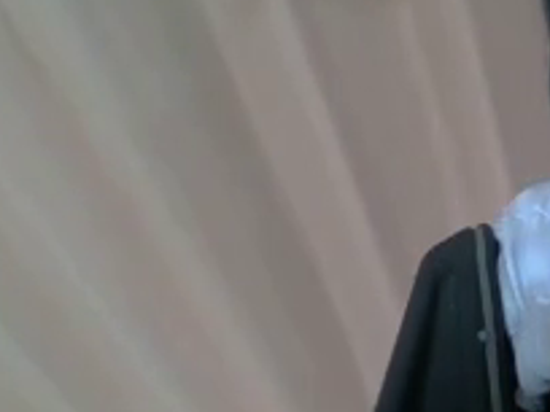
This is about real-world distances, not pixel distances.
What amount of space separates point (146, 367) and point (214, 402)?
4.60 inches

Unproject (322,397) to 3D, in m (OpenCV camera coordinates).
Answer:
(0.071, 0.288, 1.350)

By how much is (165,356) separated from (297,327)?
20.6 centimetres

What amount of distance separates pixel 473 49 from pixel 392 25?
9.7cm

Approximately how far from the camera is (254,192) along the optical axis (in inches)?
45.08

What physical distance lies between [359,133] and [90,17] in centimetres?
30.9

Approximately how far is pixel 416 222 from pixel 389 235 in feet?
0.122

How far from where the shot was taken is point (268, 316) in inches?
49.40

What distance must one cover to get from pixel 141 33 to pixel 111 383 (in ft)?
1.960

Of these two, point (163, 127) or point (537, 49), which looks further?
point (163, 127)

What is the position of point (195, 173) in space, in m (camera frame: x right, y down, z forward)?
(-0.091, -0.038, 1.127)

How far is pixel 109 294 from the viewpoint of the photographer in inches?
50.30

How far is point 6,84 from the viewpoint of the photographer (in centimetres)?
111.2

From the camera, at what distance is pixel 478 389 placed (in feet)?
0.303

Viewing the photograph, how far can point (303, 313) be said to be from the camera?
126.1 cm

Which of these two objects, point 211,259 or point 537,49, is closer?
point 537,49

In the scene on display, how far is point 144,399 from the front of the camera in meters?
1.416

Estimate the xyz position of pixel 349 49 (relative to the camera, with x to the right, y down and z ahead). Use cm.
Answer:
(8.1, -16.6, 97.3)

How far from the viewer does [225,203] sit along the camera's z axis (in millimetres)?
1150

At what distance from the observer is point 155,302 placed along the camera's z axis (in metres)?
1.276
